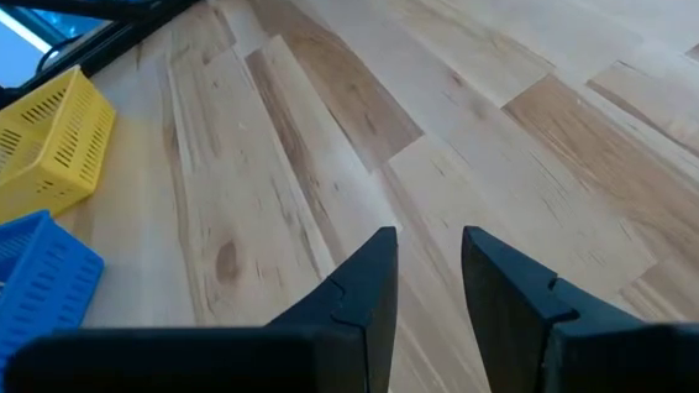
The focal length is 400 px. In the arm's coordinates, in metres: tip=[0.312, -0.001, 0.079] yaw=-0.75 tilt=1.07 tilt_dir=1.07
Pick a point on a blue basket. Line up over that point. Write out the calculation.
Blue basket: pixel (38, 286)
Going straight down, the gripper lands at: (504, 333)
Offset right in the picture ≈ -0.281 m
Offset up in the picture ≈ 0.047 m
Picture right, in the arm's axes = (cos(yaw), sin(yaw)) = (cos(-0.75), sin(-0.75)) = (0.732, -0.682)
Picture up, in the arm's axes = (-sin(yaw), cos(yaw)) = (0.682, 0.732)
Move = offset right × picture right + offset up × picture up = -0.281 × (0.732, -0.682) + 0.047 × (0.682, 0.732) = (-0.174, 0.226) m
New position = tip + move = (0.312, -0.001) + (-0.174, 0.226) = (0.138, 0.225) m
Length of the move = √((-0.174)² + 0.226²) = 0.285 m
Lined up before moving (within 0.02 m)? 0.285 ≥ 0.02, so no
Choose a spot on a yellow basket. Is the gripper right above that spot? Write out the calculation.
Yellow basket: pixel (50, 137)
Going straight down, the gripper lands at: (504, 333)
Offset right in the picture ≈ -0.351 m
Offset up in the picture ≈ 0.183 m
Picture right, in the arm's axes = (cos(yaw), sin(yaw)) = (cos(-0.75), sin(-0.75)) = (0.732, -0.682)
Picture up, in the arm's axes = (-sin(yaw), cos(yaw)) = (0.682, 0.732)
Move = offset right × picture right + offset up × picture up = -0.351 × (0.732, -0.682) + 0.183 × (0.682, 0.732) = (-0.132, 0.373) m
New position = tip + move = (0.312, -0.001) + (-0.132, 0.373) = (0.180, 0.372) m
Length of the move = √((-0.132)² + 0.373²) = 0.396 m
Lined up (within 0.02 m)? 0.396 ≥ 0.02, so no
